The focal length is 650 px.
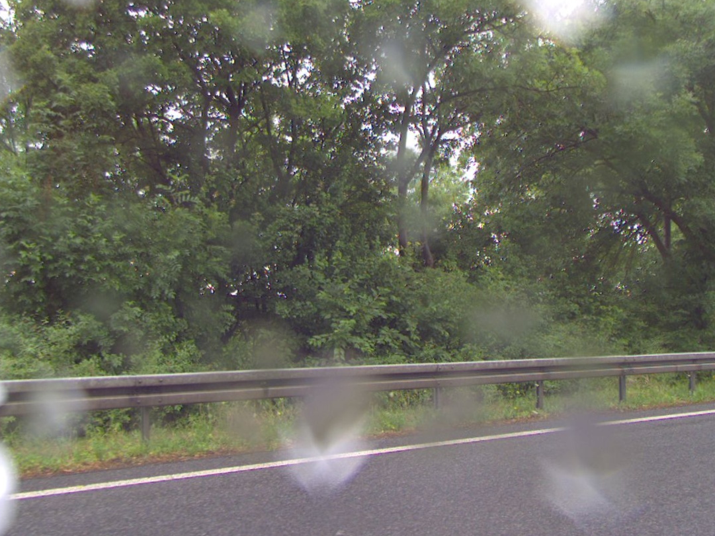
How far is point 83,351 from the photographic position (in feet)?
6.86

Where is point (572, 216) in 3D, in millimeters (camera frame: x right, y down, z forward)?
(4971, -1147, 16206)

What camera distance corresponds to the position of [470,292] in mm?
12512

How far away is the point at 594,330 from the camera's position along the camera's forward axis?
14.1 m

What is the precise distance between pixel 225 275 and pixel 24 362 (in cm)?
806

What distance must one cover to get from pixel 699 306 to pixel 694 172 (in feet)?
12.8

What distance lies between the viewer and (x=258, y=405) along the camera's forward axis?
9303mm

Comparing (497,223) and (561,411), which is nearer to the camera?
(561,411)

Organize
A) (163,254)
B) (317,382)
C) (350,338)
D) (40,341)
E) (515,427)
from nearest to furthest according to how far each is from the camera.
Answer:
1. (40,341)
2. (317,382)
3. (515,427)
4. (163,254)
5. (350,338)

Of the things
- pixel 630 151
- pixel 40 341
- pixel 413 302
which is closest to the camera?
pixel 40 341

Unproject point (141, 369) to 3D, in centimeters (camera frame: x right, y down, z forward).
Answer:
(-75, 34, 218)

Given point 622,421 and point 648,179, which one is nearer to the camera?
point 622,421

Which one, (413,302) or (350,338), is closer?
(350,338)

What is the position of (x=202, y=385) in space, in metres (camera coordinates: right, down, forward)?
(-1.63, 1.18, 6.63)

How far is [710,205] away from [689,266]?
9.37ft

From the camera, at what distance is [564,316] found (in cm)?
1607

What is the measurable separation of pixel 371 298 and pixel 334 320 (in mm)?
806

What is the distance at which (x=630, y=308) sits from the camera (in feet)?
56.1

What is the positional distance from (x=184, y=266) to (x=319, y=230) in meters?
3.14

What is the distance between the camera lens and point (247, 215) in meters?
11.5

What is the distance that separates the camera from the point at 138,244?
10.2m

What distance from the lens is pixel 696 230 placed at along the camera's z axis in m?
19.0

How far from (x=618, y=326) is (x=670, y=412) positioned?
7.77 m
